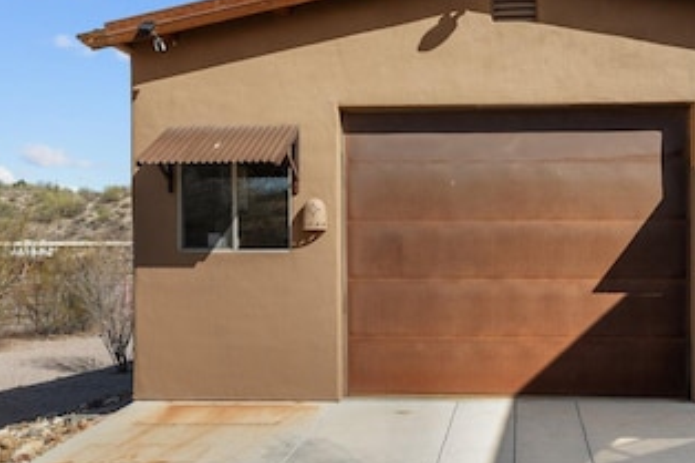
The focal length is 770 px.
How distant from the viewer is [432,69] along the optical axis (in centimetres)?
853

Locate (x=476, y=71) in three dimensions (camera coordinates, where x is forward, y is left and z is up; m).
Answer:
(8.42, -1.42, 1.74)

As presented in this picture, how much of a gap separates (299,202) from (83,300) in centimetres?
1508

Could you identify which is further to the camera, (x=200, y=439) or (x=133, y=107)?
(x=133, y=107)

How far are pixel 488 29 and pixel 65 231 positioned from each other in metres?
42.1

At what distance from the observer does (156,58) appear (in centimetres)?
913

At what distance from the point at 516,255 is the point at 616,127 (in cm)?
180

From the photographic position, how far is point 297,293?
863 cm

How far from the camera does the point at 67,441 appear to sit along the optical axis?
7517 mm

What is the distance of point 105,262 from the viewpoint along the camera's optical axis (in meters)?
20.6

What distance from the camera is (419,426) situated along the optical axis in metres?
7.39

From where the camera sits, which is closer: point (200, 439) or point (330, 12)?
point (200, 439)

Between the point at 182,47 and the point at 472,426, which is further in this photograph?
the point at 182,47

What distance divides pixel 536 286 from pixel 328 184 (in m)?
2.56

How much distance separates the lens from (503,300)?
8.43 m

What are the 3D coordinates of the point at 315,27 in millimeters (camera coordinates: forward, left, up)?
(8762, 314, 2217)

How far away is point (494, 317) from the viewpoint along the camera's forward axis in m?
8.45

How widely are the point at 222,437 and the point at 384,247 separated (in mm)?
2741

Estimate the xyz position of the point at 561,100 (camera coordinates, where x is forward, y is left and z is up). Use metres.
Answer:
(8.25, -2.32, 1.43)

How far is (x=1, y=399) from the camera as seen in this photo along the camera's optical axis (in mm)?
14638

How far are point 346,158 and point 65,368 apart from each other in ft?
39.8
